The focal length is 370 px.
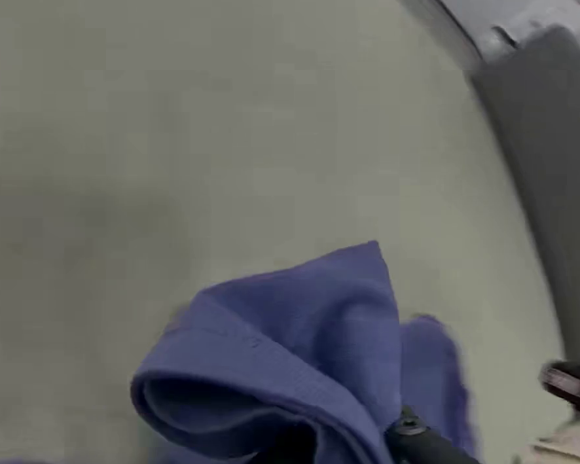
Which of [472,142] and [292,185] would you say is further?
[472,142]

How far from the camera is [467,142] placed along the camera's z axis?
93.4 centimetres

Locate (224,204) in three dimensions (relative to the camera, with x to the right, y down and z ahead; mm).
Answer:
(-56, -23, 316)

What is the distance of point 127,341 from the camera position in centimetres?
21.9

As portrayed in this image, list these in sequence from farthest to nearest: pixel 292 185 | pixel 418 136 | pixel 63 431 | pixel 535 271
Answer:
pixel 535 271, pixel 418 136, pixel 292 185, pixel 63 431

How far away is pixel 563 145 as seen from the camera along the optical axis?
1.00m

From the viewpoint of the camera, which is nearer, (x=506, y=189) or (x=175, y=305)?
(x=175, y=305)

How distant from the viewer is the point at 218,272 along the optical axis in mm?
287

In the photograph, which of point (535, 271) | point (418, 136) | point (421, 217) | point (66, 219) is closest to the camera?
point (66, 219)

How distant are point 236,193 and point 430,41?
1.26m

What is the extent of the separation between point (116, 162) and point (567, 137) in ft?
4.30

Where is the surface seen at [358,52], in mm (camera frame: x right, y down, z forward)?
(121, -348, 660)

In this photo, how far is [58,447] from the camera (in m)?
0.16

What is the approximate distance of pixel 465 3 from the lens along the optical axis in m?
6.20

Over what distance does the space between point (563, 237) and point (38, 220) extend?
4.014 feet

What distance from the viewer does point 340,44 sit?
0.61 metres

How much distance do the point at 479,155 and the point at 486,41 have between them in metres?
7.75

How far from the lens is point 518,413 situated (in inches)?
20.76

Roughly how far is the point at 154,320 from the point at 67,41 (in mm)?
244

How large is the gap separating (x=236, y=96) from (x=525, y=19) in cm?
866.5

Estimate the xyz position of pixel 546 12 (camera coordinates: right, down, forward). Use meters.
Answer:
(5.162, -4.775, 5.656)

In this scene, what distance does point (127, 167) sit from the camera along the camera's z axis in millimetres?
268

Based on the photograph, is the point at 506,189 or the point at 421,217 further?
the point at 506,189
